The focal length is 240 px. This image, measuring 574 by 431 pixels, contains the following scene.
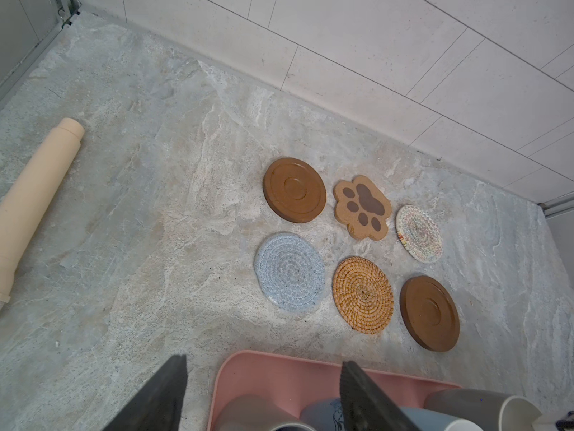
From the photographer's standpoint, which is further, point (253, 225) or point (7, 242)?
point (253, 225)

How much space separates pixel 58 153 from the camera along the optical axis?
0.858 feet

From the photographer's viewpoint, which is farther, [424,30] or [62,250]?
[424,30]

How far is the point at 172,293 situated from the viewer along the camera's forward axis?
27.5cm

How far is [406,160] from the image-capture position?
0.569 m

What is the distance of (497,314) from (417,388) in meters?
0.253

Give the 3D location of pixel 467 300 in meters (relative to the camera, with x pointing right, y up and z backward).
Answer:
(0.324, -0.145, -0.468)

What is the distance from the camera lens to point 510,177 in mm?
686

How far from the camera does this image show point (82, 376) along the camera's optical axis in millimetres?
212

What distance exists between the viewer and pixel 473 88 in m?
0.508

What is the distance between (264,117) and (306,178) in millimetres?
137

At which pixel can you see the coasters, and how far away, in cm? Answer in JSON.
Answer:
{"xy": [362, 293], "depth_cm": 37.8}

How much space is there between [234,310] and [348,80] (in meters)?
0.456

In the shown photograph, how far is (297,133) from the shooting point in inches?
18.50

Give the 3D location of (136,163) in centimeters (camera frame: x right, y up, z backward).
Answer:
(-21.1, 6.8, -32.1)

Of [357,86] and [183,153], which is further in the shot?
[357,86]

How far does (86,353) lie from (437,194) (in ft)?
2.139

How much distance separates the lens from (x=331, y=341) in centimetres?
33.2
